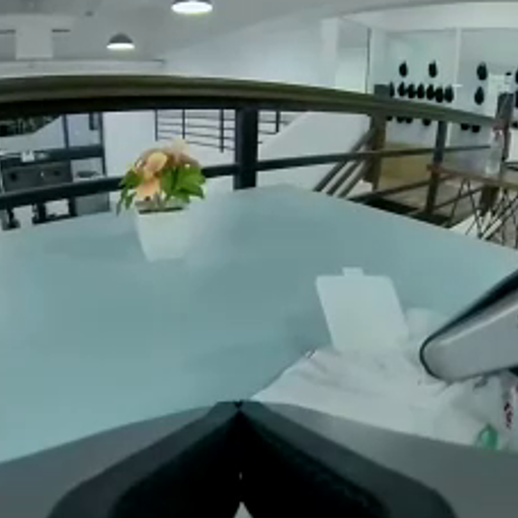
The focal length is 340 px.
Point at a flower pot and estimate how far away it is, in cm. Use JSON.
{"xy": [163, 231], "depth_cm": 41.9}
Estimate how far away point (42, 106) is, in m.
0.592
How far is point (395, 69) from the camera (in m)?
4.765
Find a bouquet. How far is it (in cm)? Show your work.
Pixel: (167, 179)
Opposite edges: (124, 176), (204, 176)
Size in the image = 204 − 124 = 80 px
True size ≈ 9.9 cm
Distance from the camera = focal length × true size / size in the image = 340 × 9.9 / 80 = 42.1 cm
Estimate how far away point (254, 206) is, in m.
0.686
